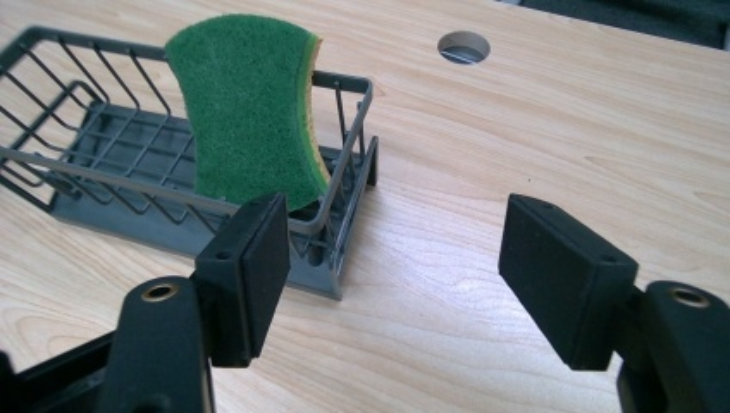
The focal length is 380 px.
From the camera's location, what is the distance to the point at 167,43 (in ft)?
0.62

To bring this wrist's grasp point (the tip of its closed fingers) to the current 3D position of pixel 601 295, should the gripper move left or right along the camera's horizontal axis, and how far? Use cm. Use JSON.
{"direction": "right", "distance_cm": 3.5}

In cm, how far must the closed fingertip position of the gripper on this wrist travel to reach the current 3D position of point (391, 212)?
16.2

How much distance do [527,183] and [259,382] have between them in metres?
0.23

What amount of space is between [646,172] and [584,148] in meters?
0.05

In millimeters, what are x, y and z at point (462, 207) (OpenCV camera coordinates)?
(71, 1, 274)

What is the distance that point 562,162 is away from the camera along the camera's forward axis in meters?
0.29

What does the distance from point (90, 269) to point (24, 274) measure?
1.86 inches

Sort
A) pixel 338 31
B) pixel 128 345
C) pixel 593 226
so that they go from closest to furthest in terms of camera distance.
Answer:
pixel 128 345 < pixel 593 226 < pixel 338 31

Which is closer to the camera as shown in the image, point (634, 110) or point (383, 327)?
point (383, 327)

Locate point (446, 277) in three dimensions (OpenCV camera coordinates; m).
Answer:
(0.054, 0.048, 0.248)

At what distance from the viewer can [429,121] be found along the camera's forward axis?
0.32 m

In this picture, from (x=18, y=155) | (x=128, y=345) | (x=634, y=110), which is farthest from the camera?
(x=634, y=110)

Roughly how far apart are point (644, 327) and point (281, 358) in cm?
20.4

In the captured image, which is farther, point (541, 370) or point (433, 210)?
point (433, 210)

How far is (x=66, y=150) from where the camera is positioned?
26.0 cm

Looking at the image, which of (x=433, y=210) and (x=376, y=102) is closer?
(x=433, y=210)

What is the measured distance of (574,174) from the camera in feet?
0.93

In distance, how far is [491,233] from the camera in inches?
10.32

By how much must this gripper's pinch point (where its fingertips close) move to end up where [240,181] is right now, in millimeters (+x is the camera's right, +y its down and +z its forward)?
(-75, -20, 87)

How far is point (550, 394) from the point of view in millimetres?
211

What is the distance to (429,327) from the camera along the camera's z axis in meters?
0.23

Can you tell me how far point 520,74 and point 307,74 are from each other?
0.773ft

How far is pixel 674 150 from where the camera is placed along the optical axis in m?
0.29

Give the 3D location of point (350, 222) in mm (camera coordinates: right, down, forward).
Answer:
(-9, 11, 247)

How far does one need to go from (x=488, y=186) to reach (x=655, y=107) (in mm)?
170

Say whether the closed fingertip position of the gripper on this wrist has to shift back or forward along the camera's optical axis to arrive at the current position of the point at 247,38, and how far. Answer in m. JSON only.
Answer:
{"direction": "forward", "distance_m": 0.068}
